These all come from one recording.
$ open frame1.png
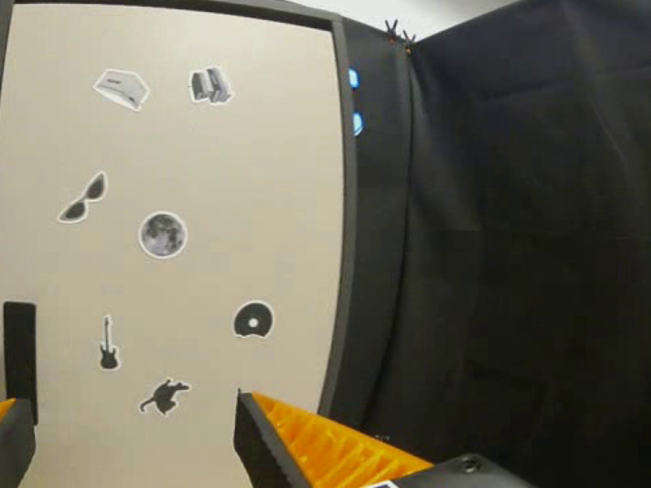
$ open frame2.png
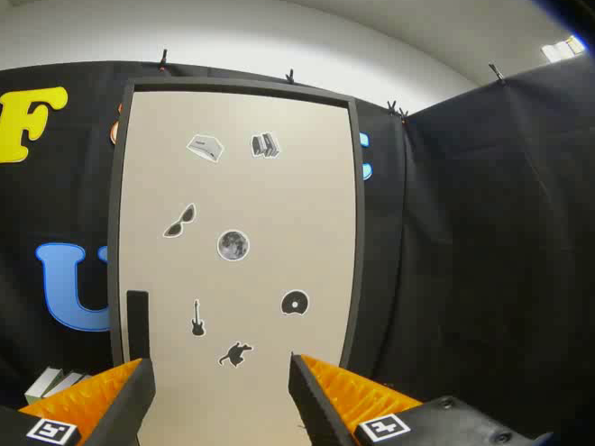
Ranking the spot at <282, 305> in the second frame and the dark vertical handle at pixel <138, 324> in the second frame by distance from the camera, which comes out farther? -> the spot at <282, 305> in the second frame
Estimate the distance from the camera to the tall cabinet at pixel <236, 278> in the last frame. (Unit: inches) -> 14.9 in
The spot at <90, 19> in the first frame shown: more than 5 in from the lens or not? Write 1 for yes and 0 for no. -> 1
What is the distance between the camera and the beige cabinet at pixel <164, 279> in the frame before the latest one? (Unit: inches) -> 14.4 in
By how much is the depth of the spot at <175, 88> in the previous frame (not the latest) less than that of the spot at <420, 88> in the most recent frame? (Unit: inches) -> 47.3 in
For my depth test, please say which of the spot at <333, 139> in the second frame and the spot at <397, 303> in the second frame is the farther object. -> the spot at <397, 303> in the second frame
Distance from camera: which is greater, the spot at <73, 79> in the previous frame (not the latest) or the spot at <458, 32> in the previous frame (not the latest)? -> the spot at <458, 32> in the previous frame (not the latest)
